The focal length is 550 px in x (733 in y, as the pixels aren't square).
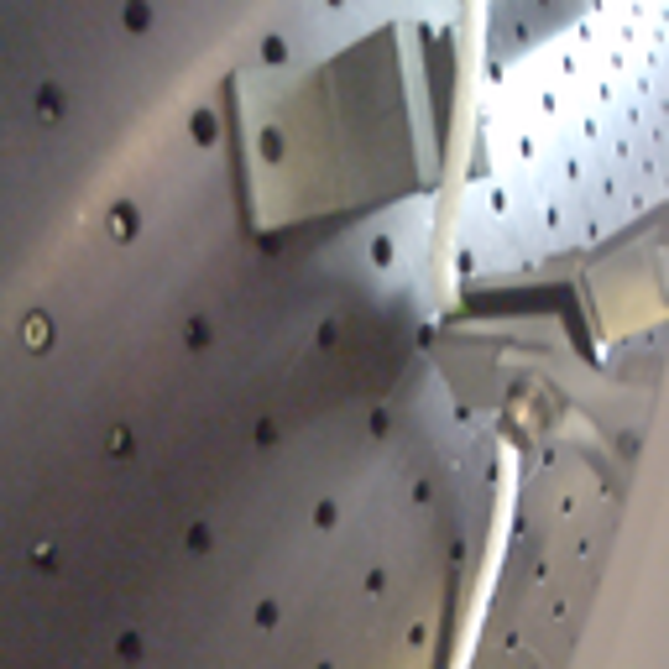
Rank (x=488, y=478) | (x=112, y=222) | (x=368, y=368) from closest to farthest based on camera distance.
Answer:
(x=112, y=222) → (x=368, y=368) → (x=488, y=478)

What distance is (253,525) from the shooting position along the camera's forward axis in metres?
0.126

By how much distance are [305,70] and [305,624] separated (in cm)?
10.5

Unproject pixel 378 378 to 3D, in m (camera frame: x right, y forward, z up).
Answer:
(0.011, 0.148, -0.008)

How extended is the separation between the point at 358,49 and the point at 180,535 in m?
0.092

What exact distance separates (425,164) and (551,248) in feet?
0.336

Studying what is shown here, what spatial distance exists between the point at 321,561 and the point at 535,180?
0.423 ft

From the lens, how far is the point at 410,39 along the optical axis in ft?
0.376

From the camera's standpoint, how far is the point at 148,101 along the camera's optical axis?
0.108 meters

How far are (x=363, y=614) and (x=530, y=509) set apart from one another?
0.081 metres

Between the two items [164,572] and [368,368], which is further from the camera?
[368,368]

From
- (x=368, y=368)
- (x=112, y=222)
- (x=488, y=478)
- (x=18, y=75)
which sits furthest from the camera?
(x=488, y=478)

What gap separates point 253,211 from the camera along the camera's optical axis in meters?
0.121

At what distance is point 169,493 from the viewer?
11.4 centimetres

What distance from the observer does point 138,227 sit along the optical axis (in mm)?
109

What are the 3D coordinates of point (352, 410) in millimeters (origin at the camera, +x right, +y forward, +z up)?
(3, 143, -14)

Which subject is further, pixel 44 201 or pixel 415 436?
pixel 415 436

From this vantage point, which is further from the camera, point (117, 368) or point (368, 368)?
point (368, 368)

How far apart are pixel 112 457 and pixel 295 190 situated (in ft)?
0.201

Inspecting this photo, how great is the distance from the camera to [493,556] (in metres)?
0.169

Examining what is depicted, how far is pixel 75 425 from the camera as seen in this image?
0.101 metres

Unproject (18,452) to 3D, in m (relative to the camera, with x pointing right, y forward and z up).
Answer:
(-0.063, 0.094, -0.017)

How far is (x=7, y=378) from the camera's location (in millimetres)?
93
